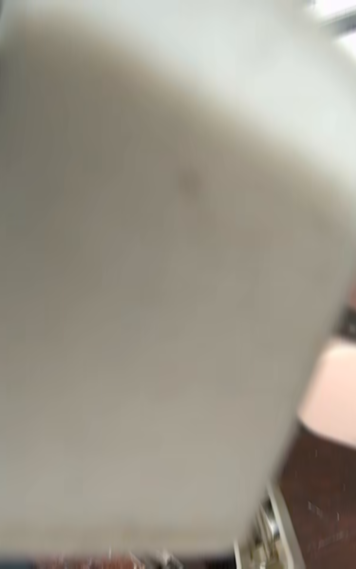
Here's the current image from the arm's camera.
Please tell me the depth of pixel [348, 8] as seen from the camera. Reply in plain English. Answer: That's 22.7 centimetres.
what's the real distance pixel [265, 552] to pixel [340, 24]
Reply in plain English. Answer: Looks like 24.6 centimetres.
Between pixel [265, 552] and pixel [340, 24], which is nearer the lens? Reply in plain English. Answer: Pixel [265, 552], by the look of it.
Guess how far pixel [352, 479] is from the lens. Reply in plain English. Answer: 18.6 centimetres or so.
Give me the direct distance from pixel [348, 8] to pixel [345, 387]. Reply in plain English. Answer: My estimate is 20.9 centimetres.
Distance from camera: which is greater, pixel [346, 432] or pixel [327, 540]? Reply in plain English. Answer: The more distant is pixel [327, 540].
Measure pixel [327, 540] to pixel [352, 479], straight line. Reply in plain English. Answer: Best guess: 3.6 centimetres.
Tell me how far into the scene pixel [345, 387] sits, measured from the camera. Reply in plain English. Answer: Around 8.6 centimetres.
